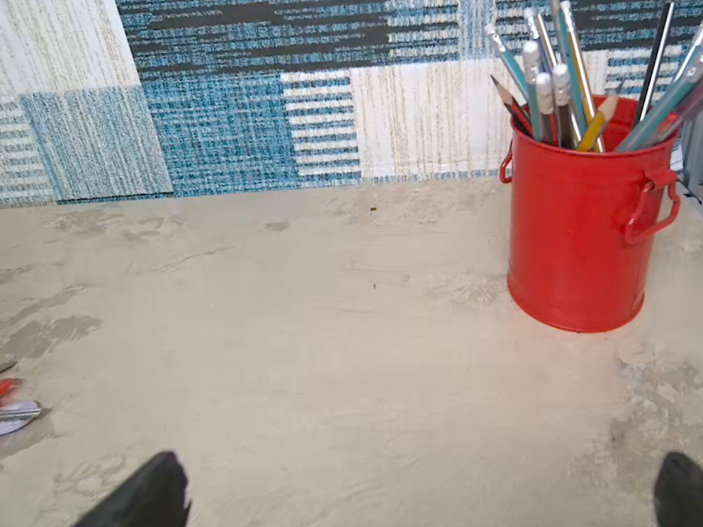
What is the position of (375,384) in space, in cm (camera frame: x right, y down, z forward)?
(1.6, 6.5, 28.8)

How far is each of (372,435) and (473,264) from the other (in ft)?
0.501

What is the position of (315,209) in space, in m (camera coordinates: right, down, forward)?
(-0.031, -0.050, 0.465)

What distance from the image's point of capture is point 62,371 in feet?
1.122

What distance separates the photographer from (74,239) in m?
0.482

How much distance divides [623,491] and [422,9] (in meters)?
0.391

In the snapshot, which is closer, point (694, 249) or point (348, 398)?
point (348, 398)

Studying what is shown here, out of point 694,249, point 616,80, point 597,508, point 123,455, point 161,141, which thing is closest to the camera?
point 597,508

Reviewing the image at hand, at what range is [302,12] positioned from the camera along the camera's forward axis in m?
0.445

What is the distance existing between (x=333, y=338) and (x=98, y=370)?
0.149 metres

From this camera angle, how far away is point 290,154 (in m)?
0.523

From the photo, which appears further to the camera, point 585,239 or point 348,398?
point 348,398

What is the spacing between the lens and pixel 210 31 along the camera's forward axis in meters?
0.466

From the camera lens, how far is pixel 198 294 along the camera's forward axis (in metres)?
0.386

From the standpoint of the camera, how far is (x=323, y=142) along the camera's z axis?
1.673ft

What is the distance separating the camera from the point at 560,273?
276 mm

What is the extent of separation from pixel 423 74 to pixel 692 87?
0.293 meters

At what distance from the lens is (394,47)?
0.450m

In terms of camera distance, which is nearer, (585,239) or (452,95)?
(585,239)

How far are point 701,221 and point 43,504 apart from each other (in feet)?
1.535

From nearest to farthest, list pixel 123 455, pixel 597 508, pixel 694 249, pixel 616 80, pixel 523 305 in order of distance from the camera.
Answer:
1. pixel 597 508
2. pixel 123 455
3. pixel 523 305
4. pixel 694 249
5. pixel 616 80

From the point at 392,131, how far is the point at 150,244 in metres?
0.249

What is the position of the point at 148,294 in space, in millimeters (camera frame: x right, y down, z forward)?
(-151, 20, 395)
